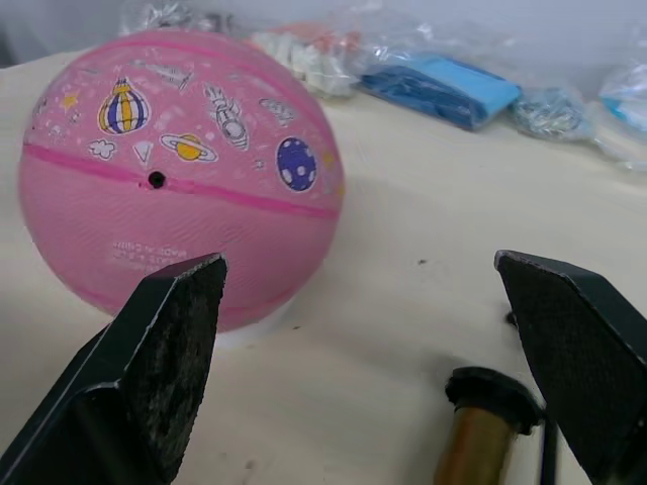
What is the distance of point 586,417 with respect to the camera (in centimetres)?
6.8

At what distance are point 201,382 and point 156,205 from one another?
0.093 meters

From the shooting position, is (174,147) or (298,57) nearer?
(174,147)

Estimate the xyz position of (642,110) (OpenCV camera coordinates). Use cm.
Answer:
(38.4, -15.7, 46.7)

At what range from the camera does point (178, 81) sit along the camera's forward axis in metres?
0.161

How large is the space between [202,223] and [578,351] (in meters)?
0.131

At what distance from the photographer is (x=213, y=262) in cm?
9.4

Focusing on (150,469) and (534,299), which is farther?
(534,299)

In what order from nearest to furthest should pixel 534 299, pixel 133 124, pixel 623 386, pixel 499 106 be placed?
pixel 623 386 < pixel 534 299 < pixel 133 124 < pixel 499 106

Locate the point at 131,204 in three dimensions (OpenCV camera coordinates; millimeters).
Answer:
(-75, -14, 154)

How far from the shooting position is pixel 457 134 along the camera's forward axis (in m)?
0.494

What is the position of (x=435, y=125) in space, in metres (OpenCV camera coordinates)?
(0.147, -0.150, 0.514)

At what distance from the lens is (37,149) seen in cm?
16.4

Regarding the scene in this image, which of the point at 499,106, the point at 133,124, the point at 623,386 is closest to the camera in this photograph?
the point at 623,386

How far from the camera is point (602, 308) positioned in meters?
0.066

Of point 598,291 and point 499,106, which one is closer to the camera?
point 598,291

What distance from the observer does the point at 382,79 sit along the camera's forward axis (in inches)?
21.54

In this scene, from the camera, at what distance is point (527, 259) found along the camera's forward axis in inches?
3.54

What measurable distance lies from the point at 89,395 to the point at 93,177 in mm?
124

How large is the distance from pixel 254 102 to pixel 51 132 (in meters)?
0.085

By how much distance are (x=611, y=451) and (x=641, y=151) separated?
0.498 m

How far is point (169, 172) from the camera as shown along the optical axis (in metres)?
0.153

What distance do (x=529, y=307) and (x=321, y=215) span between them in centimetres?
11.8
